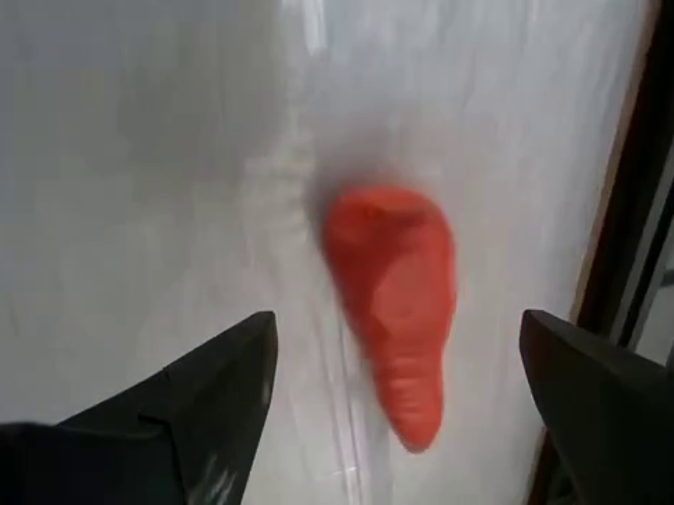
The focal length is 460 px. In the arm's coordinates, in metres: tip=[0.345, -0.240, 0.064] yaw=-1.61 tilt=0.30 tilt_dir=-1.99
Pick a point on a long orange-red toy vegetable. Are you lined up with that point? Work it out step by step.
Long orange-red toy vegetable: at (386, 232)
Spot straight below the gripper: (365, 277)
Offset right in the image ≈ 0.008 m
Offset up in the image ≈ 0.012 m
Image right, in the arm's axes = (cos(yaw), sin(yaw)) = (cos(-1.61), sin(-1.61)) = (-0.039, -0.999)
Image up, in the arm's axes = (-sin(yaw), cos(yaw)) = (0.999, -0.039)
Move = offset right × image right + offset up × image up = 0.008 × (-0.039, -0.999) + 0.012 × (0.999, -0.039) = (0.012, -0.008) m
New position = tip + move = (0.345, -0.240) + (0.012, -0.008) = (0.357, -0.248) m
Distance to move = √(0.012² + (-0.008)²) = 0.014 m
Lined up (within 0.02 m)? 0.014 < 0.02, so yes
